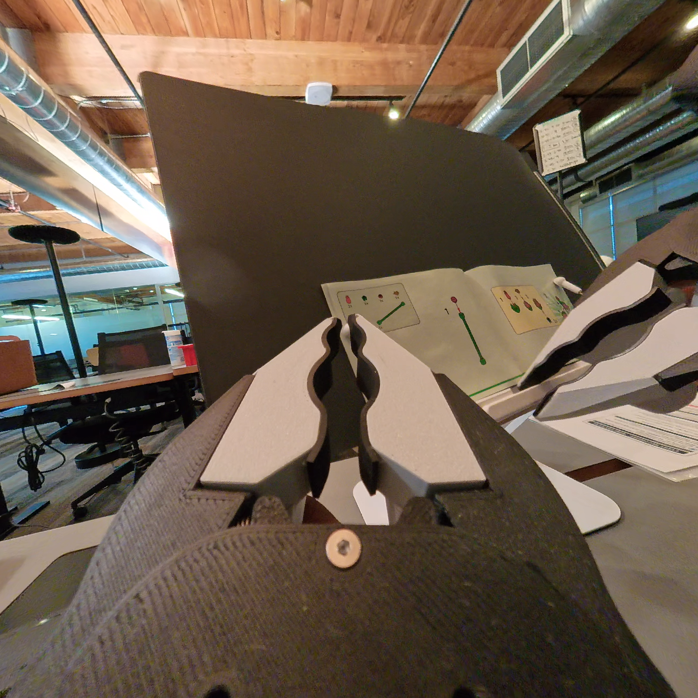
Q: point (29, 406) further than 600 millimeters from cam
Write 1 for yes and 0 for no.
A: 1
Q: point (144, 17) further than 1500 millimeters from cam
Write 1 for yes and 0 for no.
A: 1
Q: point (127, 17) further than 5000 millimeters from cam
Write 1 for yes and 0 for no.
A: 0
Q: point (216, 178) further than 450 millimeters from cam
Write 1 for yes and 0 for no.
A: 0
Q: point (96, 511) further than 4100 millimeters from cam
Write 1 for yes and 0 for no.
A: 0
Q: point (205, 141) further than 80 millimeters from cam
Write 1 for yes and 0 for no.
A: 1
